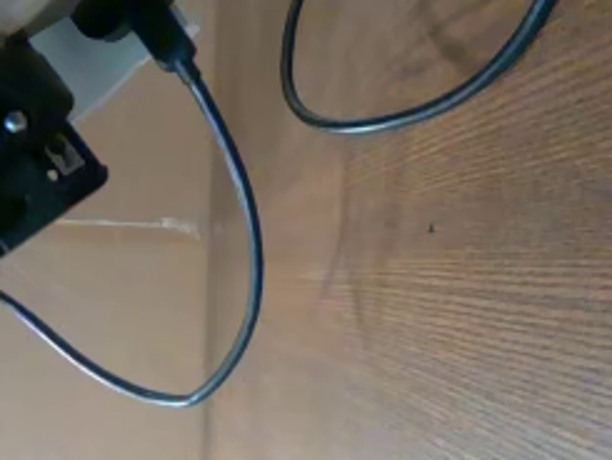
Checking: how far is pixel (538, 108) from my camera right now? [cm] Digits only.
19.0
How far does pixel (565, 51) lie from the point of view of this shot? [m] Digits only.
0.179
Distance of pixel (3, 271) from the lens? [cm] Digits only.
100.3
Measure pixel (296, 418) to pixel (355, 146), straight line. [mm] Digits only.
181
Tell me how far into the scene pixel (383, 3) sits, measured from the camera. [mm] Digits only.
319
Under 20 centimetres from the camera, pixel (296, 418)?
Nope
